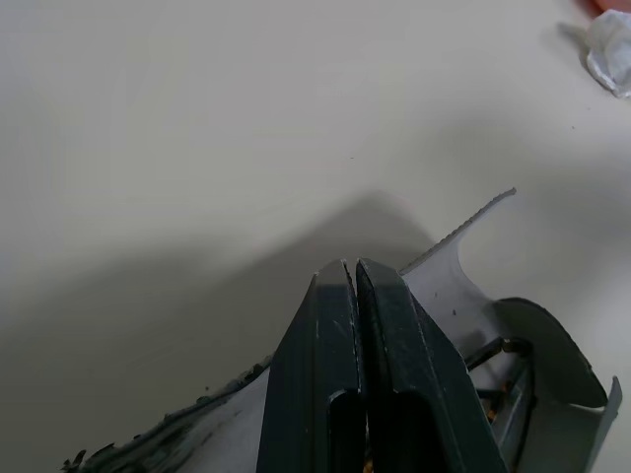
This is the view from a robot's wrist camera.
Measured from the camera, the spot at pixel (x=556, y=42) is 31 cm away.
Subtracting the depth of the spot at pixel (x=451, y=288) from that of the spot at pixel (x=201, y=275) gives -3 cm.
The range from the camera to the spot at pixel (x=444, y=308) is 16 cm.
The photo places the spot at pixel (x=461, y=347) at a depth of 15 cm.
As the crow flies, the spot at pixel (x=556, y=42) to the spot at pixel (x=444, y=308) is 28 cm.
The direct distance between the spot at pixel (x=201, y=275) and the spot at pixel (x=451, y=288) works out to 10 cm.
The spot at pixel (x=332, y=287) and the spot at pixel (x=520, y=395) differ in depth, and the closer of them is the spot at pixel (x=332, y=287).
